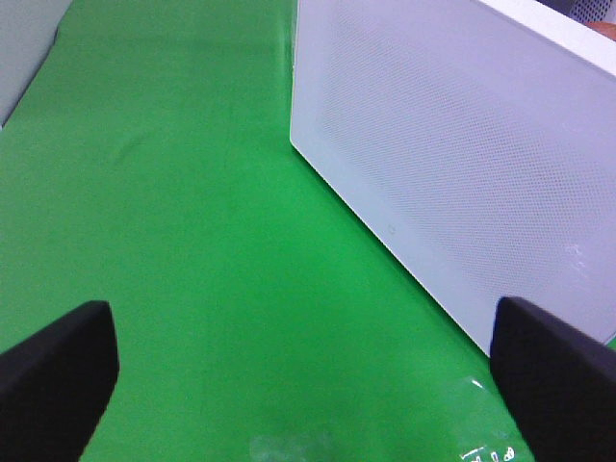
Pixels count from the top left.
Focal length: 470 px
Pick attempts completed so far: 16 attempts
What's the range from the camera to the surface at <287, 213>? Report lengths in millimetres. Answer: Roughly 498 millimetres.
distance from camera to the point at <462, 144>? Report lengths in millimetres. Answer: Roughly 320 millimetres.
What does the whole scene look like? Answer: A bright green surface fills most of the view, and a pale, boxy object with a flat side takes up the upper right. Dark, blurry gripper parts come in from the left and right near the bottom. Some small clear or shiny shapes can be seen along the bottom edge.
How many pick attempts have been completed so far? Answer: 16 attempts have been completed so far.
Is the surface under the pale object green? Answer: Yes, it's green.
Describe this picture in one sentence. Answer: A large pale, flat-sided object stands on a bright green surface, with dark gripper parts showing at the lower left and right edges.
